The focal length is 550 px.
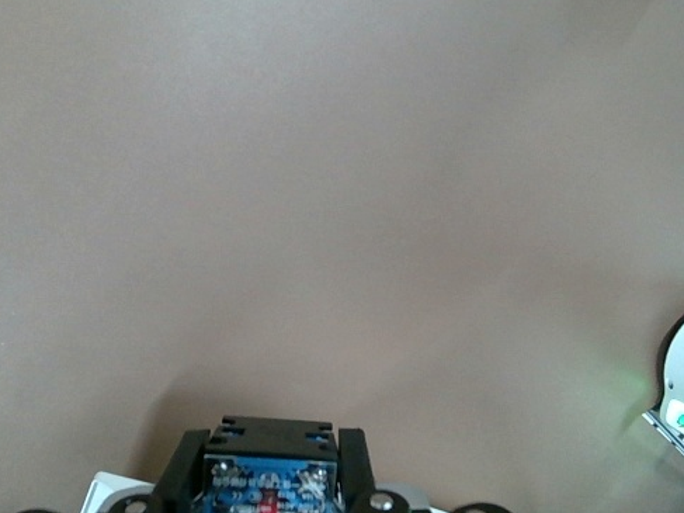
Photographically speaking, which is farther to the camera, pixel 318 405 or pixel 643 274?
pixel 643 274

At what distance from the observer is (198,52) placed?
44.9 centimetres

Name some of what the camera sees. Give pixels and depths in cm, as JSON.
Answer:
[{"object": "button", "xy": [270, 499], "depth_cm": 13.1}]

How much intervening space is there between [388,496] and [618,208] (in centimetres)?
55.1

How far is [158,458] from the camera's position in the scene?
50.2cm

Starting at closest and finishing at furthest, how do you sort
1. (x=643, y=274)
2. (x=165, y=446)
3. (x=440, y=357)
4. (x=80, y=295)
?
1. (x=80, y=295)
2. (x=165, y=446)
3. (x=440, y=357)
4. (x=643, y=274)

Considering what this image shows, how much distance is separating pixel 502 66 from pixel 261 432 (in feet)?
1.53

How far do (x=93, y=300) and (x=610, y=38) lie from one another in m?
0.55

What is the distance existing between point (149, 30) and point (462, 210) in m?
0.33

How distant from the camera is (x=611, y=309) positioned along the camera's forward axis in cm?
60.4

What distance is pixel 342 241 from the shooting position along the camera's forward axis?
1.675 ft

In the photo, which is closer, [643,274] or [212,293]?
[212,293]

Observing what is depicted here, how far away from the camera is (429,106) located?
509 millimetres

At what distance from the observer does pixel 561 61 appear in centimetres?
53.6

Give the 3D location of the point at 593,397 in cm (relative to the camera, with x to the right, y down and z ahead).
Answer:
(27.9, 15.6, 61.9)

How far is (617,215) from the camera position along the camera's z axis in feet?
1.91

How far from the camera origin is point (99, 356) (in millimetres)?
472

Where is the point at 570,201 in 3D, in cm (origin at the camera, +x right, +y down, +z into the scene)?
(23.2, -5.6, 56.6)
